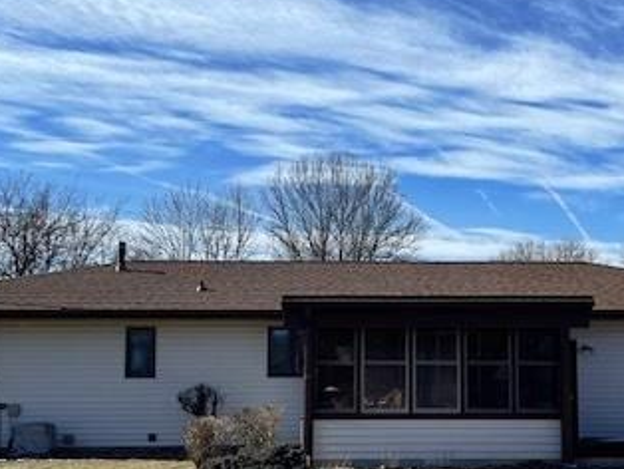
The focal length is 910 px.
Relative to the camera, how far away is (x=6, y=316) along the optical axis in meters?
17.4

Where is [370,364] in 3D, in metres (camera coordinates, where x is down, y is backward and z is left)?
(2.12, -14.66, -0.95)

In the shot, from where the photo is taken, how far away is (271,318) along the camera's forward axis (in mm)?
16957

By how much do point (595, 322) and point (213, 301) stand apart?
7.26m

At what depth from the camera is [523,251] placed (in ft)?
146

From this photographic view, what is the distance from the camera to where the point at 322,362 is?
14.8m

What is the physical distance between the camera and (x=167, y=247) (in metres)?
38.5

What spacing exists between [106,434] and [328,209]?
21700 mm

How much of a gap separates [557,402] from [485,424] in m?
1.21

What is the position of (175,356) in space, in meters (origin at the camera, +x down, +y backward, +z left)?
(2.30, -17.18, 2.53)

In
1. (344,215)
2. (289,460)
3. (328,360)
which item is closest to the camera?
(289,460)

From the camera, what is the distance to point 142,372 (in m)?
17.2

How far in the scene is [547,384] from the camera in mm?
14311

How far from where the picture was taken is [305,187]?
38.0m

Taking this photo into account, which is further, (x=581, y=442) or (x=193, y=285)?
(x=193, y=285)

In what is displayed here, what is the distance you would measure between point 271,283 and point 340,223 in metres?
18.5

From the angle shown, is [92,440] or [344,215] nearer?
[92,440]

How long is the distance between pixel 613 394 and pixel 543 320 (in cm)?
339

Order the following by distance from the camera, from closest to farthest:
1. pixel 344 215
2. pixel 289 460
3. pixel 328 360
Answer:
pixel 289 460, pixel 328 360, pixel 344 215

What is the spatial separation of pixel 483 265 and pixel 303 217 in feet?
55.7

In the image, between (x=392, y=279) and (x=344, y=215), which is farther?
(x=344, y=215)

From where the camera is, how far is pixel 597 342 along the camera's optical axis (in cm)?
1667

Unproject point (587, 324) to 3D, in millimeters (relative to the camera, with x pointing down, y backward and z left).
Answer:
(1441, -14172, -4407)
